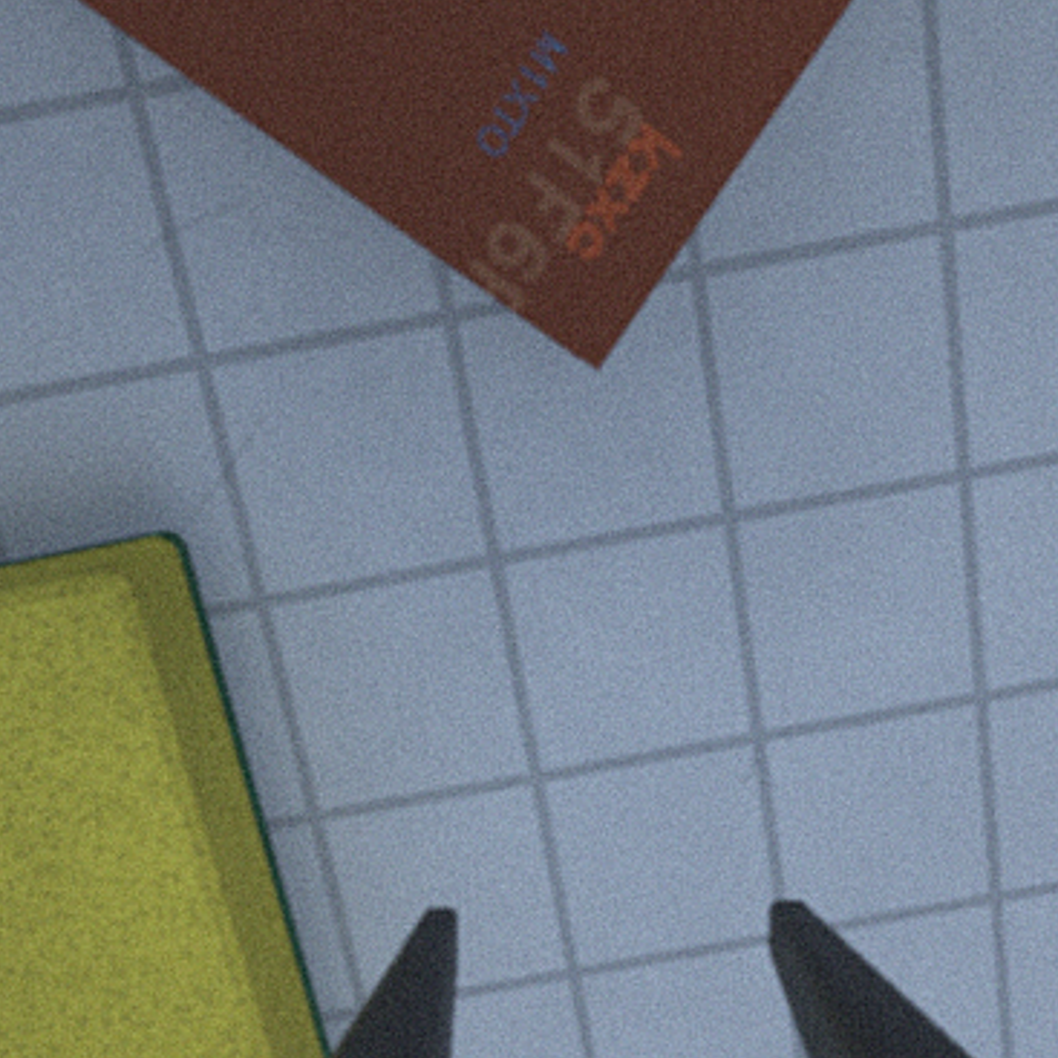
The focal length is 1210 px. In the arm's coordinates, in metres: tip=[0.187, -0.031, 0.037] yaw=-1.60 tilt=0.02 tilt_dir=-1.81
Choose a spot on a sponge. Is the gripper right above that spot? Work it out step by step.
Sponge: at (7, 895)
Where the gripper would land: (562, 674)
Offset right in the image ~ -0.086 m
Offset up in the image ~ -0.023 m
Image right, in the arm's axes = (cos(yaw), sin(yaw)) = (cos(-1.60), sin(-1.60)) = (-0.029, -1.000)
Image up, in the arm's axes = (-sin(yaw), cos(yaw)) = (1.000, -0.029)
Move = offset right * image right + offset up * image up = -0.086 * (-0.029, -1.000) + (-0.023) * (1.000, -0.029) = (-0.021, 0.087) m
New position = tip + move = (0.187, -0.031) + (-0.021, 0.087) = (0.166, 0.056) m
Length of the move = sqrt((-0.021)**2 + 0.087**2) = 0.089 m
Lined up (within 0.02 m)? 0.089 >= 0.02, so no
